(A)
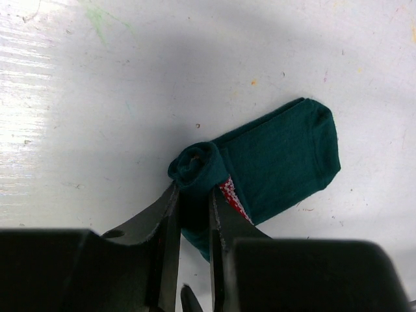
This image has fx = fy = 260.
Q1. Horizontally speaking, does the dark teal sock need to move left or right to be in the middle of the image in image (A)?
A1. left

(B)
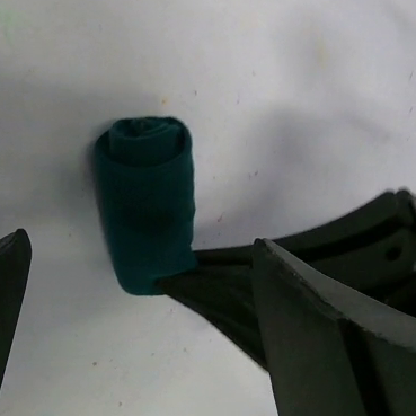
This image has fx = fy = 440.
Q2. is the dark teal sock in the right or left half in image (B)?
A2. left

